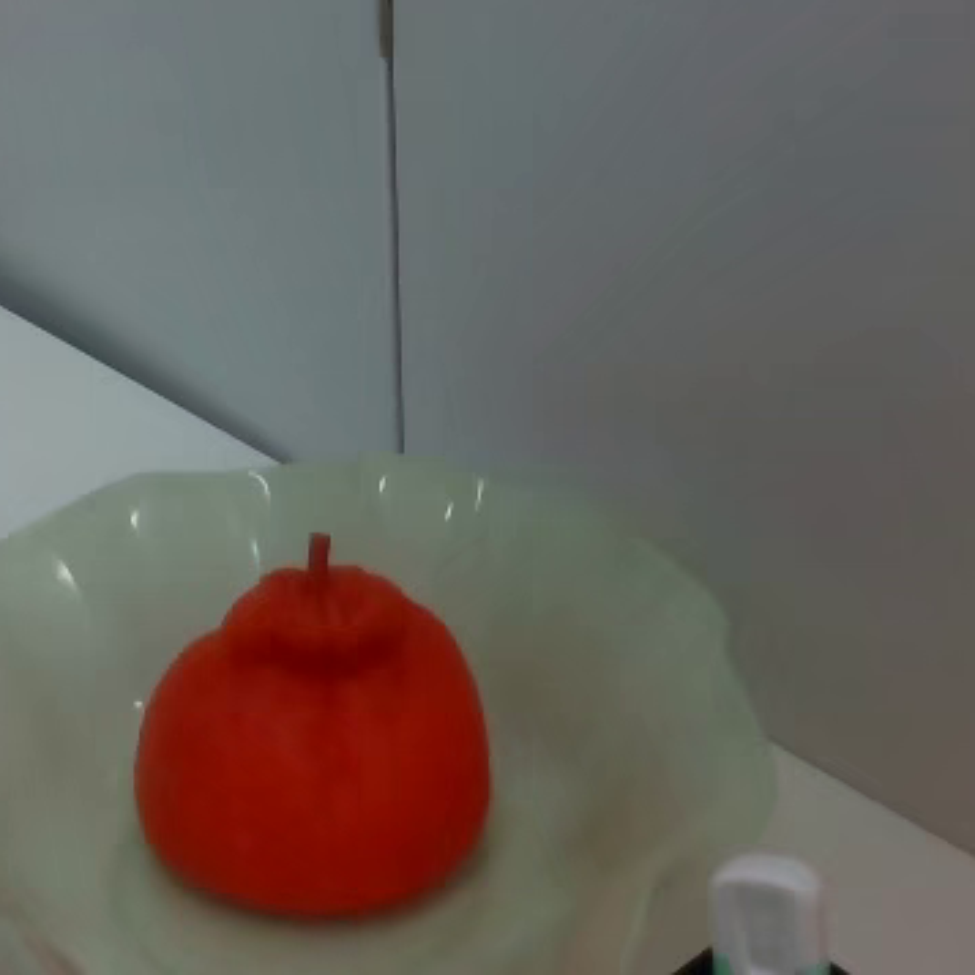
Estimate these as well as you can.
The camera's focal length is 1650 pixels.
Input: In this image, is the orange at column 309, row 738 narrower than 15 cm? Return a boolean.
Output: True
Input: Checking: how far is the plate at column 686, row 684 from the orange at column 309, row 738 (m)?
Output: 0.093 m.
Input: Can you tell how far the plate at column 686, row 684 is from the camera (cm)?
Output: 40.1 cm.
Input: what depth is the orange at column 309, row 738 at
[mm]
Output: 379 mm.
